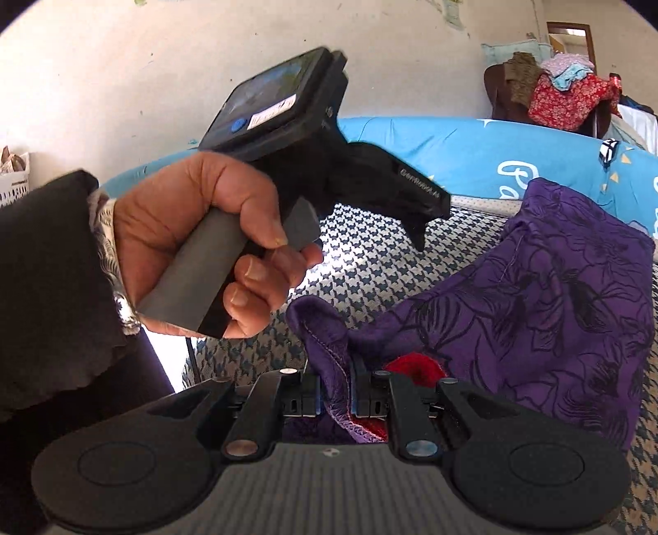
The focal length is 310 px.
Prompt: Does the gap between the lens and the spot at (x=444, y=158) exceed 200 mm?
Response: Yes

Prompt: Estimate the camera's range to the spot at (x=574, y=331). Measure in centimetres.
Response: I'd say 20.2 cm.

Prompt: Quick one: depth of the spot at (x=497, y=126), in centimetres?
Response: Somewhere near 46.0 cm.

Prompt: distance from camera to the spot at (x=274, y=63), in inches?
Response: The depth is 29.5 in.

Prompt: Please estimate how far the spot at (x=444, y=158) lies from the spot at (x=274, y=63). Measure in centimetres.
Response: I'd say 62.4 cm.

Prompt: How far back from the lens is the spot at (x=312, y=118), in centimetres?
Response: Roughly 13.2 cm from the viewpoint.

